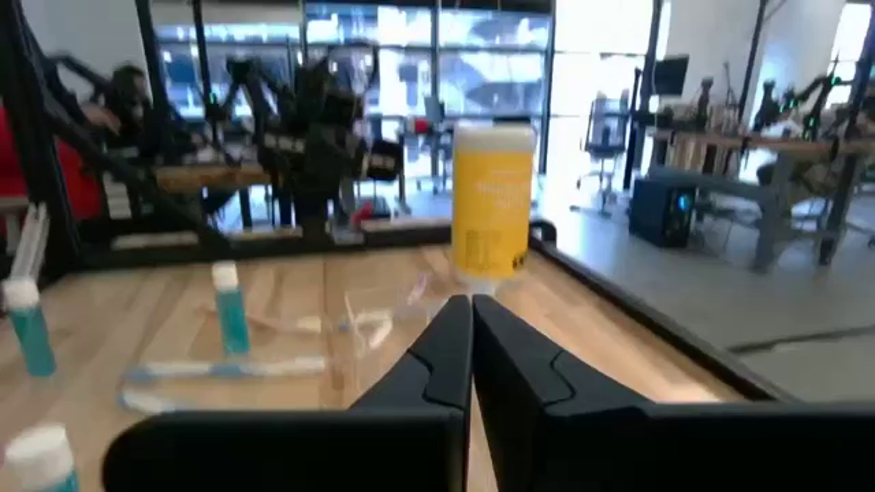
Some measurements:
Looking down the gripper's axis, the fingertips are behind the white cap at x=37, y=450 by 7 cm.
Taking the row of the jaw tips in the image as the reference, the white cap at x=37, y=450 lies below it.
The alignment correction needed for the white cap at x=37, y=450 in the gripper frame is 20 cm to the left and 11 cm down.
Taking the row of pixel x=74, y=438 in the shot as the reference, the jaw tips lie above it.
